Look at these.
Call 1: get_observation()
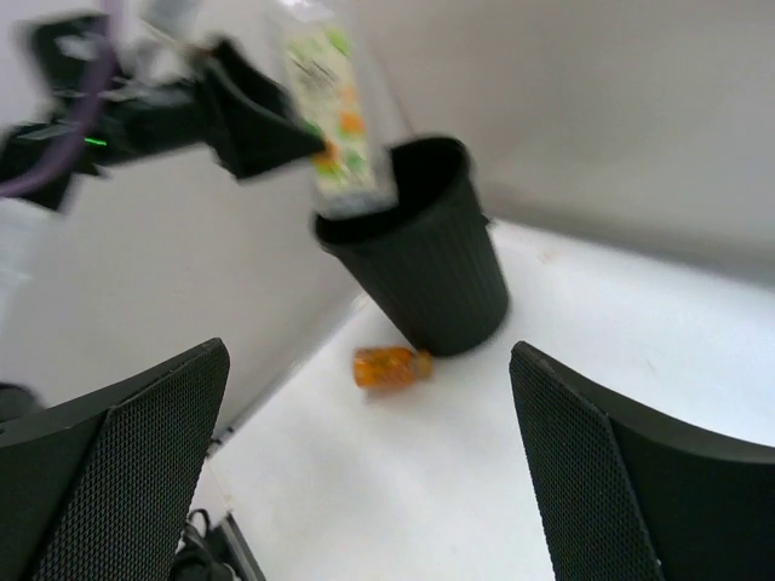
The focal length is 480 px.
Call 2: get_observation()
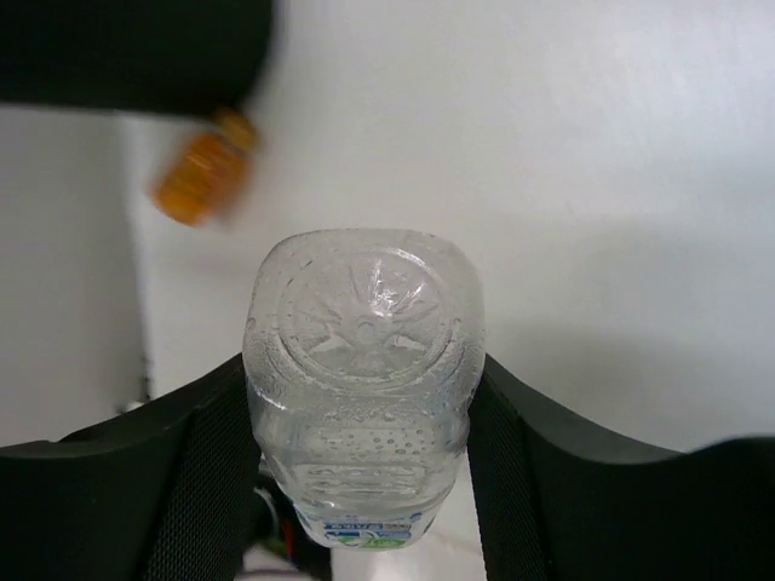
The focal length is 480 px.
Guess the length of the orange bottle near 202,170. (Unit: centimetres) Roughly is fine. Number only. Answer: 12
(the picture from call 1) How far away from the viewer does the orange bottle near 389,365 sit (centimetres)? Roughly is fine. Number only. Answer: 72
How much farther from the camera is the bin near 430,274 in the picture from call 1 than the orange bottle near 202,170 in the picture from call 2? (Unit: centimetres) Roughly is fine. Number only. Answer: 17
